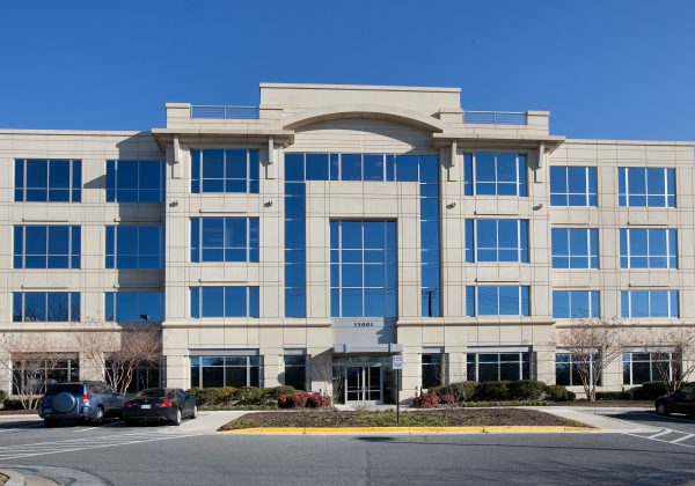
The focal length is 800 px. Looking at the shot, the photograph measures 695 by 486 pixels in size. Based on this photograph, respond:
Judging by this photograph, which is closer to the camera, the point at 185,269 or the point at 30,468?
the point at 30,468

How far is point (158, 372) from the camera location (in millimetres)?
39219

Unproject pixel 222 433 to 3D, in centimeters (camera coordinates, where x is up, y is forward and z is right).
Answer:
(-546, 2288, -357)

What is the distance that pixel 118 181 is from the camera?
39906 millimetres

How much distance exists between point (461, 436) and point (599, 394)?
19.9 metres

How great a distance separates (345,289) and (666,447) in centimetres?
2169

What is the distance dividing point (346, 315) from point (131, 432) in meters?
16.3

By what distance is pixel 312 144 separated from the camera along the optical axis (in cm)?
3919

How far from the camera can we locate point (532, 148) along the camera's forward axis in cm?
3938

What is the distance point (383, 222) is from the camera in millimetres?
39281

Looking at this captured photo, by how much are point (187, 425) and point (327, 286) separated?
13946 mm

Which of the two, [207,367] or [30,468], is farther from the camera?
[207,367]

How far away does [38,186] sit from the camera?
3962cm

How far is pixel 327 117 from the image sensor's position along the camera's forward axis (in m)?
38.9

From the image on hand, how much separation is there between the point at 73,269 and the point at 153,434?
1870 cm

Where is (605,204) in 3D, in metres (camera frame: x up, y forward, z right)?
(2.00, 41.19, 13.30)

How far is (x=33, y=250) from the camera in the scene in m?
39.5

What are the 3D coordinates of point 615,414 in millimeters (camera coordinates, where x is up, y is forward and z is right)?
(-6332, 29375, 9871)

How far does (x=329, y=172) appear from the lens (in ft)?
128

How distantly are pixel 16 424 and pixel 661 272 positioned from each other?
3132cm

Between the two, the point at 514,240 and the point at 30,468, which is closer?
the point at 30,468
